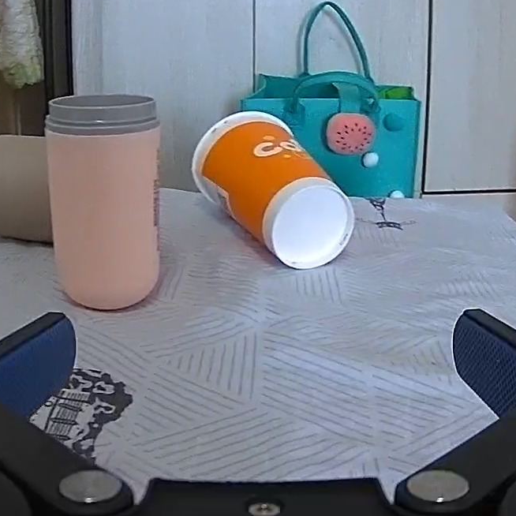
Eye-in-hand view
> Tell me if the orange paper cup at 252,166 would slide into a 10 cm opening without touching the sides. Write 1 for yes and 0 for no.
1
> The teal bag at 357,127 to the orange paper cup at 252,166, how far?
54.5 cm
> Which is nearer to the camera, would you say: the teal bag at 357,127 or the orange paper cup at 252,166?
the orange paper cup
